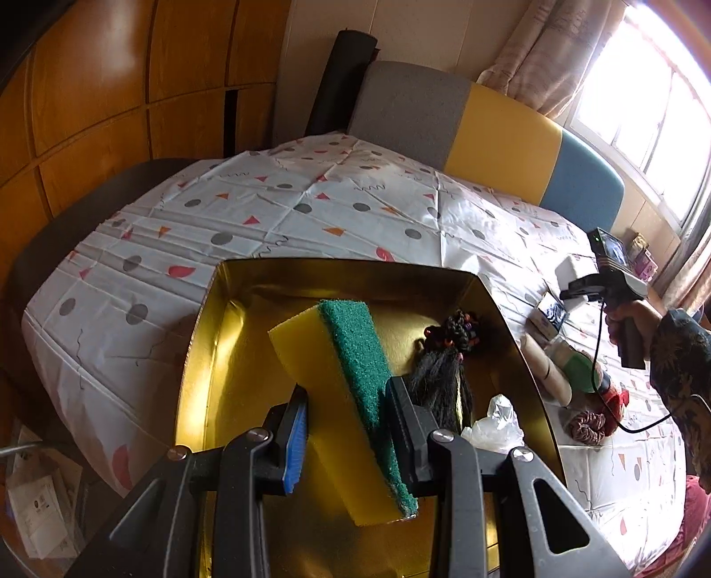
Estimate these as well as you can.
Prompt: Estimate the camera's range to the tray located at (213, 356).
A. 13.1 centimetres
B. 22.1 centimetres
Response: B. 22.1 centimetres

Prompt: How far does the point at (471, 158) lie from the point of view of this shot?
A. 52.5 centimetres
B. 77.2 centimetres
C. 167.3 centimetres
D. 113.7 centimetres
Response: B. 77.2 centimetres

Prompt: what depth is the sponge located at (311, 383) at
A. 18.5 centimetres
B. 2.8 centimetres
C. 9.9 centimetres
D. 5.3 centimetres
Response: C. 9.9 centimetres

Prompt: Report the depth value at the point at (404, 192).
A. 50.9 centimetres
B. 91.7 centimetres
C. 165.2 centimetres
D. 28.3 centimetres
Response: A. 50.9 centimetres

Prompt: Report the depth value at the point at (249, 217).
A. 79.4 centimetres
B. 168.1 centimetres
C. 17.7 centimetres
D. 37.5 centimetres
Response: D. 37.5 centimetres

Prompt: What's the length of the vector from the point at (404, 192) to the tray located at (213, 356)?
A. 14.4 centimetres
B. 25.8 centimetres
C. 46.3 centimetres
D. 8.0 centimetres
Response: C. 46.3 centimetres

Prompt: Where along the depth axis is the point at (427, 335), counting from the camera?
A. 161.2 centimetres
B. 47.2 centimetres
C. 25.5 centimetres
D. 87.2 centimetres
Response: C. 25.5 centimetres

